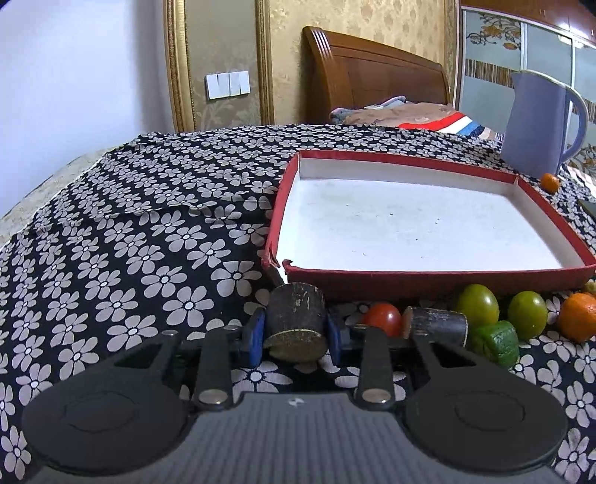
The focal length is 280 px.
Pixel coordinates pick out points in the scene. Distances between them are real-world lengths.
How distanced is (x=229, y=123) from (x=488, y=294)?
999mm

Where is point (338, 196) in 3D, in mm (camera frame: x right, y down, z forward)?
(46, -54, 293)

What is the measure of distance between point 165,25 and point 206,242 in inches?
33.15

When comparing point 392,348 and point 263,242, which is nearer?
point 392,348

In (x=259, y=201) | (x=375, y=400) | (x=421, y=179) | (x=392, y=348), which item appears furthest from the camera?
(x=421, y=179)

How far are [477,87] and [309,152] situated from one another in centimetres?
365.0

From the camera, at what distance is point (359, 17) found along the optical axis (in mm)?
1147

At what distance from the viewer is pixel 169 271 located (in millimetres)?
210

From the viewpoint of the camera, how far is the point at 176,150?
47.7 cm

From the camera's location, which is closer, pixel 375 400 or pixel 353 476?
pixel 353 476

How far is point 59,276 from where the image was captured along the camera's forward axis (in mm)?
199

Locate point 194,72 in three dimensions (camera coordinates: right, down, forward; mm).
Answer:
(-336, -580, 748)

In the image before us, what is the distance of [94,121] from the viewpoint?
652 millimetres

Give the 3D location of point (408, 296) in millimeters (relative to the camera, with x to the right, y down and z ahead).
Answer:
(74, 32, 171)

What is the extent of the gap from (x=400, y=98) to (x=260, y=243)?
1639mm

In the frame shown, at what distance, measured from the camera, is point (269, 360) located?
0.470ft

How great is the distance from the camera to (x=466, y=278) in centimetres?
15.4

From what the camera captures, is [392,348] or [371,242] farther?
[371,242]

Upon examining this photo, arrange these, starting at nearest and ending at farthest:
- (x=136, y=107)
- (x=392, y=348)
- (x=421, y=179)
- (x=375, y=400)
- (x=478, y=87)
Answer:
(x=375, y=400)
(x=392, y=348)
(x=421, y=179)
(x=136, y=107)
(x=478, y=87)

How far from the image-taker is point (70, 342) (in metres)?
0.141

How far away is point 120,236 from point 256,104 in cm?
90.8

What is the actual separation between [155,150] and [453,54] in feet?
10.179

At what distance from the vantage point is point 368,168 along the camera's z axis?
31.3 centimetres
